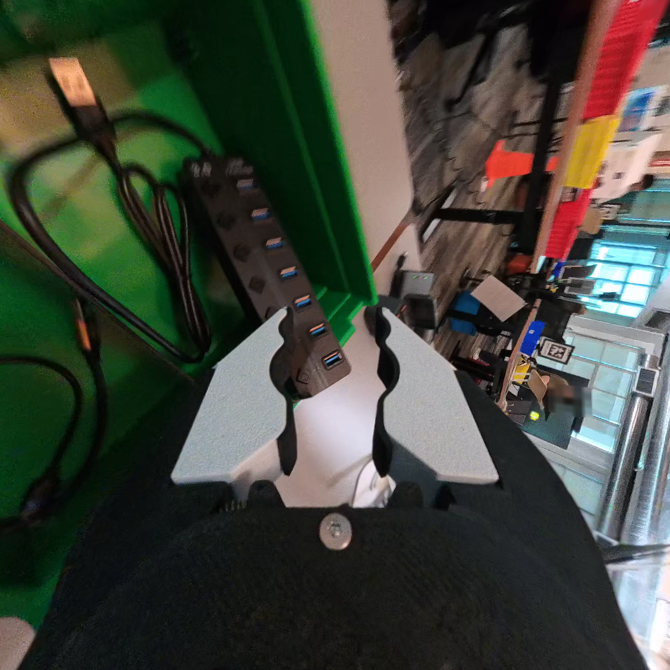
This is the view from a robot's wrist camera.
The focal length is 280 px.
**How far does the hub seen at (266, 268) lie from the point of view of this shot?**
0.19 metres.

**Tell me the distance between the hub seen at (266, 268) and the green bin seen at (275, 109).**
0.09 metres.

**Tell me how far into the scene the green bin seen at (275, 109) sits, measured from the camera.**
0.16 metres.

